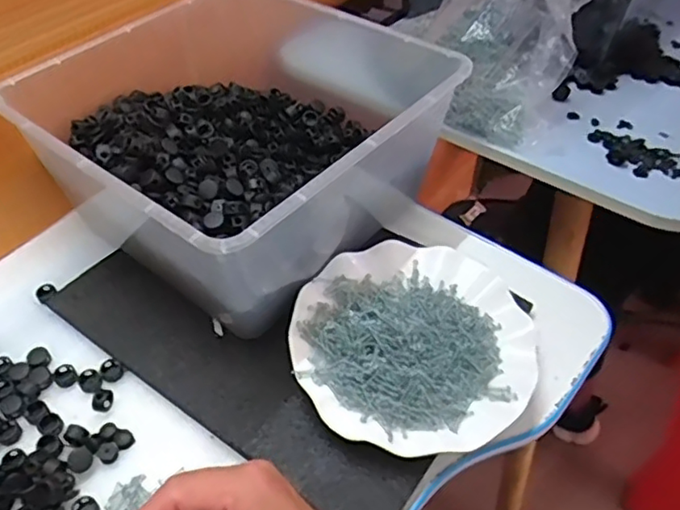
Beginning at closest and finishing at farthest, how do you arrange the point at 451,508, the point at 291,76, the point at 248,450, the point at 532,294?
the point at 248,450 → the point at 532,294 → the point at 291,76 → the point at 451,508

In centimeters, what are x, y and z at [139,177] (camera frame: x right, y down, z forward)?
(-16.5, -6.4, 49.2)

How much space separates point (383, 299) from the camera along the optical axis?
1.634 ft

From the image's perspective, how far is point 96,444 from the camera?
1.419ft

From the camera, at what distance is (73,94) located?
545mm

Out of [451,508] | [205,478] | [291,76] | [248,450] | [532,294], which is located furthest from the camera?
[451,508]

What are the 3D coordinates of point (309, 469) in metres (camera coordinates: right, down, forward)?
(-0.021, 0.148, 0.416)

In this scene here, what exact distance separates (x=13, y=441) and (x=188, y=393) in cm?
13.0

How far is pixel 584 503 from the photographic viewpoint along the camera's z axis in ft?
3.760

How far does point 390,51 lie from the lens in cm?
63.6

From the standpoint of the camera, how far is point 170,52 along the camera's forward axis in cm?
62.9

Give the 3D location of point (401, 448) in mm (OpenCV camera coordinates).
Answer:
(41, 131, 412)

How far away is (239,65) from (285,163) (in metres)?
0.148

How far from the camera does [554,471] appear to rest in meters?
1.145

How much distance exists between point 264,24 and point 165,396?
0.416m

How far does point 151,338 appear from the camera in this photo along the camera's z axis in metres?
0.499

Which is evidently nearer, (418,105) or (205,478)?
(205,478)

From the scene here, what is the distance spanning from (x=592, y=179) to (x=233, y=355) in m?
0.346

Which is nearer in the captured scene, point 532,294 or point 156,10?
point 532,294

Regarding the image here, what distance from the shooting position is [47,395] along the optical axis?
18.16 inches

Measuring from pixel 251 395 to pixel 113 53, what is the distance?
0.350 metres

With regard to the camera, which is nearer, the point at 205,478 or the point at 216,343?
the point at 205,478

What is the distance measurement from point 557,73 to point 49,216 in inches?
20.53
